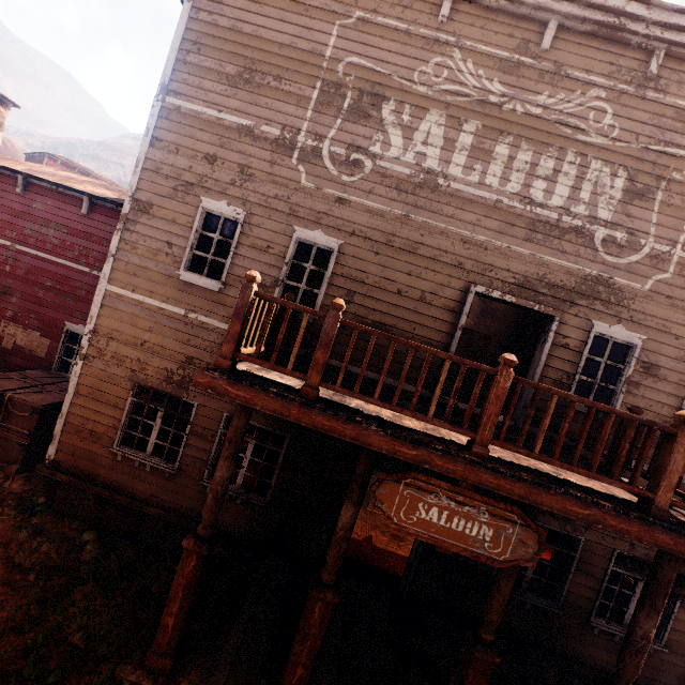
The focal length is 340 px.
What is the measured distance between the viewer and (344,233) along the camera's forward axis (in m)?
6.79

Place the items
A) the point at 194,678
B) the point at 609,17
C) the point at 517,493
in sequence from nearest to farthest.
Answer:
the point at 517,493
the point at 194,678
the point at 609,17

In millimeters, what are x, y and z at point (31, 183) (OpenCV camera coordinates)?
(-9270, -4739, 10211)

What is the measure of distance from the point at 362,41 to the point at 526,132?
11.9 ft

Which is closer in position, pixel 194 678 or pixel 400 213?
pixel 194 678

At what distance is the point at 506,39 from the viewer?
6.53m

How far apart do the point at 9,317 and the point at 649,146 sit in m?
16.5

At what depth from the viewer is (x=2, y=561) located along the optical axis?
598 centimetres

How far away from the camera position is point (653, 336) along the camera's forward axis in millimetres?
6453

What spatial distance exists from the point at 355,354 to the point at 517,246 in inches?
147

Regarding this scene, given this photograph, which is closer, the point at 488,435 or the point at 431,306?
the point at 488,435

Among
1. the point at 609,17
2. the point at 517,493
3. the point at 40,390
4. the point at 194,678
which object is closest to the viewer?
the point at 517,493

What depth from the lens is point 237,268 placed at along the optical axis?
22.7 ft

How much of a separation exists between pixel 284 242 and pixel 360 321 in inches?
86.4

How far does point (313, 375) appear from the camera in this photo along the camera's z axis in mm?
3684

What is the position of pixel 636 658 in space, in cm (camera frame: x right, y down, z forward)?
(337, 363, 393)

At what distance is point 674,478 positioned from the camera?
348 cm

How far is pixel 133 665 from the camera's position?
421cm

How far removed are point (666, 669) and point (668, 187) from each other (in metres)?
9.13

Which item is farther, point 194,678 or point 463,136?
point 463,136

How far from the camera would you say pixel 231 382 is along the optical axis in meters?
3.62

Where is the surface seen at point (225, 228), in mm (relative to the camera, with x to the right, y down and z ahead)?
(-3834, -3729, 11203)

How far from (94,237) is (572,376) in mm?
12826
